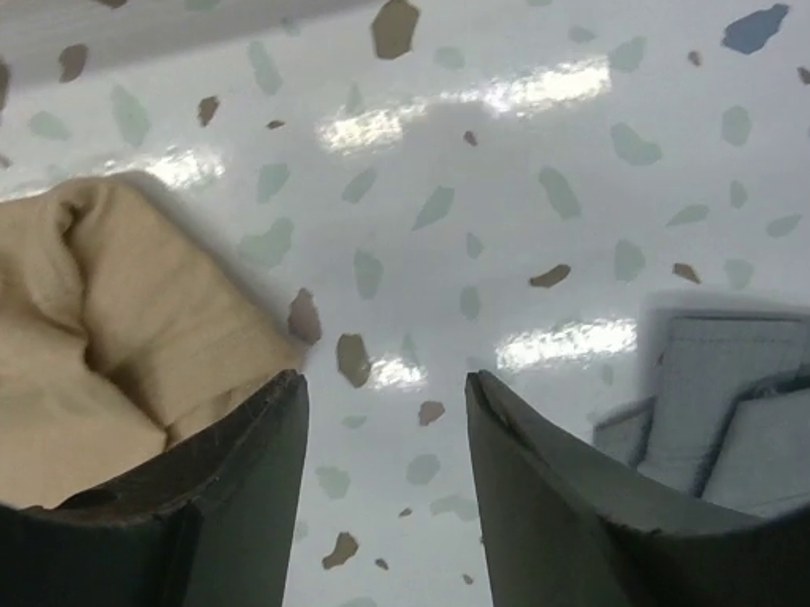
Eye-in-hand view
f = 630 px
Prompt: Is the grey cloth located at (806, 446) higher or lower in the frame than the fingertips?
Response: lower

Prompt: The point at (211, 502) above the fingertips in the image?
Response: no

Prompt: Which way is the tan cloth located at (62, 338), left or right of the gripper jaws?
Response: left

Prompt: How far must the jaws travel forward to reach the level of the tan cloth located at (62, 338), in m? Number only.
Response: 0.043

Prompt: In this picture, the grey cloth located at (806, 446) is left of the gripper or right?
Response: right

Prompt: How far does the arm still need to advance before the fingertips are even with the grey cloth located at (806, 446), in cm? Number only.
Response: 1.2

